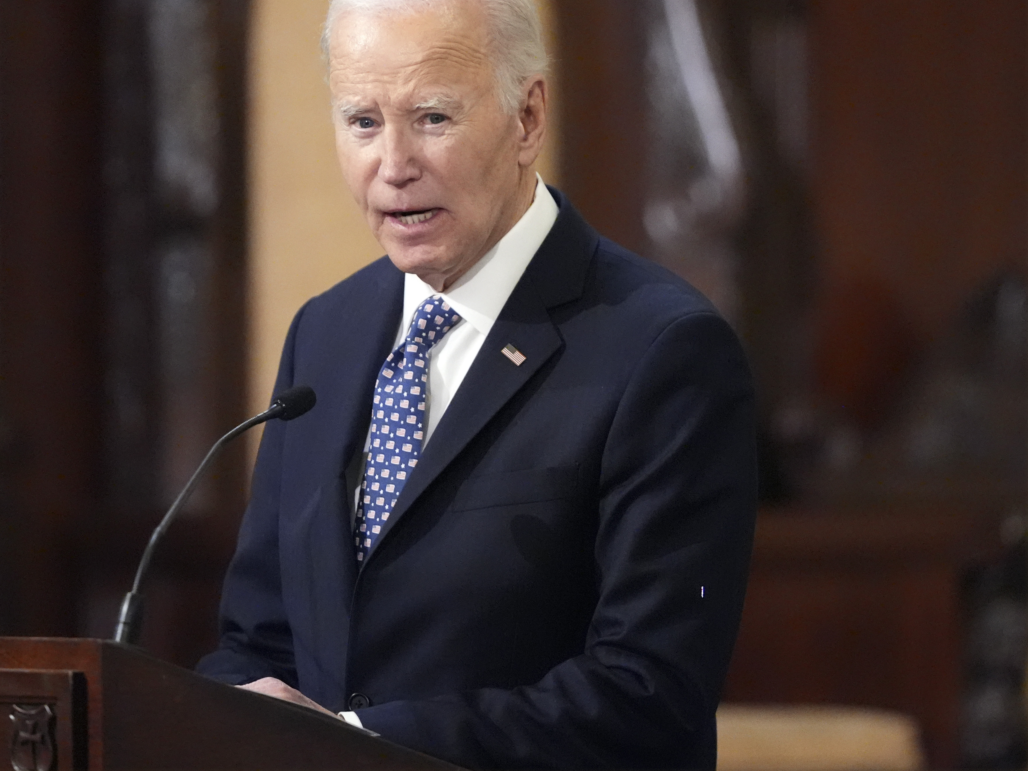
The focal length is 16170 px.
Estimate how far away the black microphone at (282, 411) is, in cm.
1192.7
